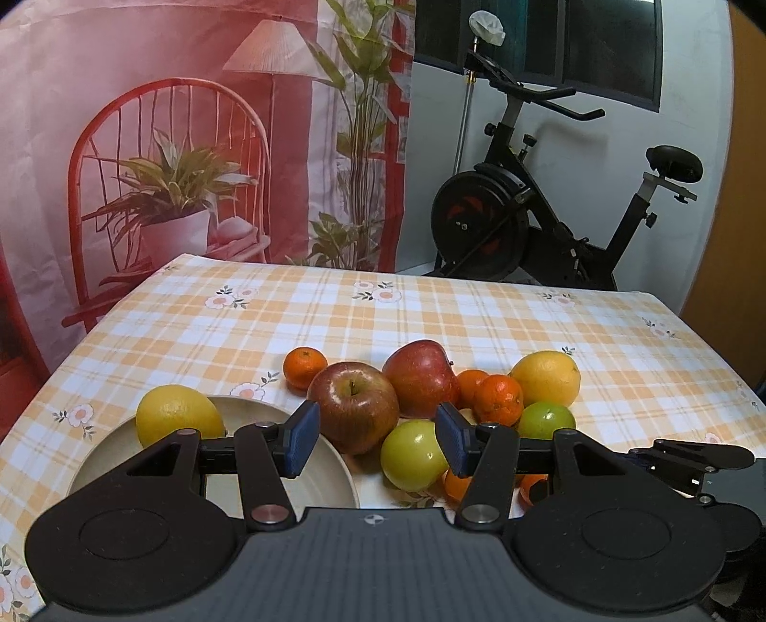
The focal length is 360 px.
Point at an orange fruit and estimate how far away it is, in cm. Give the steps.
Location: (301, 363)
Edges: (288, 382), (316, 349)
Apparent span = sqrt((316 - 288)^2 + (382 - 349)^2) = 43 px
Actual span: about 3.6 cm
Distance from the camera = focal length * actual span / apparent span = 360 * 3.6 / 43 = 30.1 cm
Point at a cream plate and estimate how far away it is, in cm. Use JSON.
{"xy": [325, 484], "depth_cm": 20.7}
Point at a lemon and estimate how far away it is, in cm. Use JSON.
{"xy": [168, 409], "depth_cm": 19.8}
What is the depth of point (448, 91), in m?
1.37
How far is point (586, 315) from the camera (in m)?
0.45
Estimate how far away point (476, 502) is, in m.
0.06
